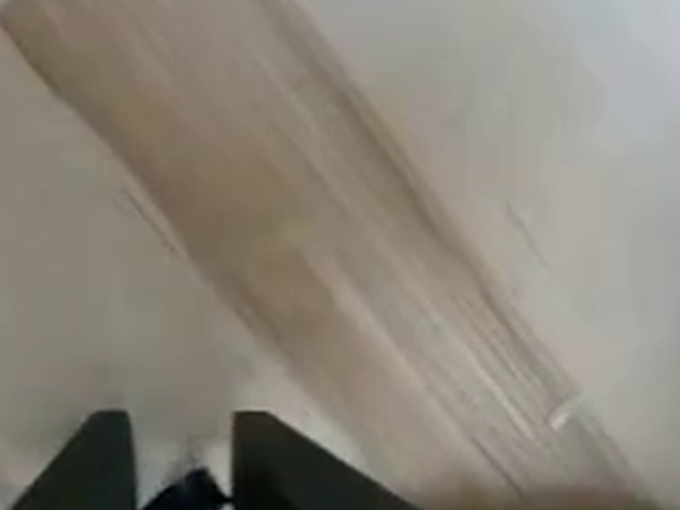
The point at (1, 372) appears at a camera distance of 10.4 cm.
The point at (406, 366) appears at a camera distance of 12.0 cm.
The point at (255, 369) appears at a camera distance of 11.4 cm.
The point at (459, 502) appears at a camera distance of 12.9 cm.
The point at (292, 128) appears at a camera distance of 10.6 cm.
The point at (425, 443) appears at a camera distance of 12.5 cm.
